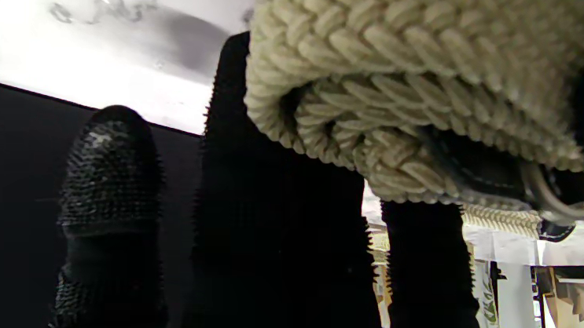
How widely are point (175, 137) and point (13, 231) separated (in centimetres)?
6.6

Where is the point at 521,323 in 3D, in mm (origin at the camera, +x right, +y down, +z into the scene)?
(1013, 702, 1864)

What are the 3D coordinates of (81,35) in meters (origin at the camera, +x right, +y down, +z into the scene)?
(-0.056, -0.035, 0.117)

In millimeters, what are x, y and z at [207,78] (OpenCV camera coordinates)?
(-26, -27, 137)

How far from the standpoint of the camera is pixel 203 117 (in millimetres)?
171

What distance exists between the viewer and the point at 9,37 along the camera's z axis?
0.397 ft

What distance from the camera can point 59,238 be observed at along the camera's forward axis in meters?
0.154

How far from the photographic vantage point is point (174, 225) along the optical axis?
18.4 centimetres

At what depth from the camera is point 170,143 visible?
0.609ft

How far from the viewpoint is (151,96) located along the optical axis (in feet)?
0.509

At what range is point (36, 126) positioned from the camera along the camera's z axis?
0.155m

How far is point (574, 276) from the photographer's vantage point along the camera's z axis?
2.299m

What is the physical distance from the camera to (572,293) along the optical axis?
227.4cm
